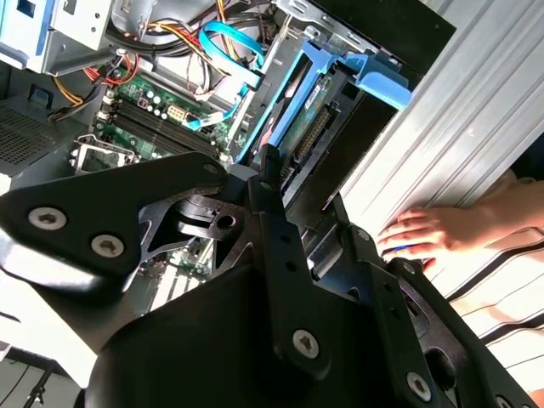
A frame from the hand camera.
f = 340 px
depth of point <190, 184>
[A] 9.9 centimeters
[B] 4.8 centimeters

A

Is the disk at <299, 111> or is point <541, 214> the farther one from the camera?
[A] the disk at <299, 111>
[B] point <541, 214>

B

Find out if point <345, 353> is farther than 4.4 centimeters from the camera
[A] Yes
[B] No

A

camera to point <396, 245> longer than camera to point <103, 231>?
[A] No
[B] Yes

B

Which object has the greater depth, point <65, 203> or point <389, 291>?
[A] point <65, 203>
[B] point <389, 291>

B

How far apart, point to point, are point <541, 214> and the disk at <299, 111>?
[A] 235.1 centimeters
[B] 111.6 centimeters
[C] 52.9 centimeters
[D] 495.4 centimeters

C

